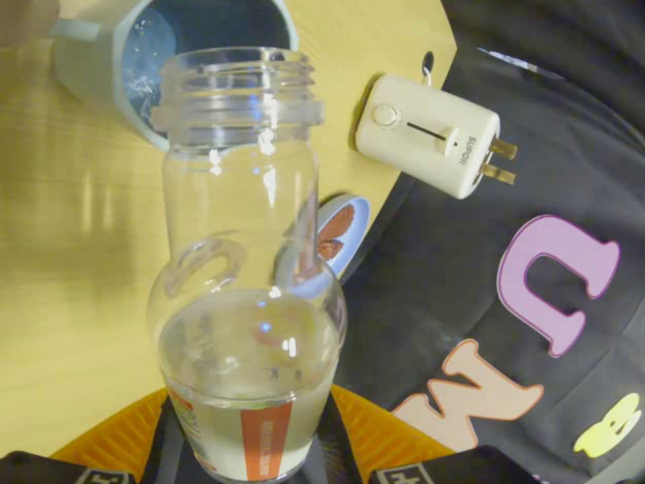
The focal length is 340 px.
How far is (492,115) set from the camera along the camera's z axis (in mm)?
342

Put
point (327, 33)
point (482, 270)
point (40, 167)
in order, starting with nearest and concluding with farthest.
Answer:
point (40, 167) → point (327, 33) → point (482, 270)

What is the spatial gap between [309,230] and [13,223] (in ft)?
0.680

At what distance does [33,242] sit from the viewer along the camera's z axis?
0.568ft

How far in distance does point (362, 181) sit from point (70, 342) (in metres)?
0.487

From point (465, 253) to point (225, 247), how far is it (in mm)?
798

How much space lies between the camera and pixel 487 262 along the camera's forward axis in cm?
75.6

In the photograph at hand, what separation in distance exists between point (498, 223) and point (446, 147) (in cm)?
49.6

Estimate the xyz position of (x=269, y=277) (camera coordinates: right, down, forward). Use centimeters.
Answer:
(-1.3, 1.0, 8.5)

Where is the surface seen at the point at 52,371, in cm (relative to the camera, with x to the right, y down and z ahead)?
(-26.9, 15.4, 23.8)

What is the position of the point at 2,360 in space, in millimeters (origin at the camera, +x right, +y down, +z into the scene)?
(-280, 123, 181)

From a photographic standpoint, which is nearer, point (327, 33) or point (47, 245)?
point (47, 245)

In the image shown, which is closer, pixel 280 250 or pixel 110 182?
pixel 280 250

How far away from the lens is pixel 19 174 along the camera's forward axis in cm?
14.2

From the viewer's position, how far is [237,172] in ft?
0.240

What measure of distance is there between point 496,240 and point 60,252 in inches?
32.79

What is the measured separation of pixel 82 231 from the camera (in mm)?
205

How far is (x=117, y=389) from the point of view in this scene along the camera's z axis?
0.348m

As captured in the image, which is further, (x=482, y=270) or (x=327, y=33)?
(x=482, y=270)

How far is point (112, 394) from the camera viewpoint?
1.126 ft

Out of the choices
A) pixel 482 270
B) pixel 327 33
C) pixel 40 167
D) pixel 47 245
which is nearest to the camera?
pixel 40 167

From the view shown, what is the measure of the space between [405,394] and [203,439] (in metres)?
0.826

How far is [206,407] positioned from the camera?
0.085 m
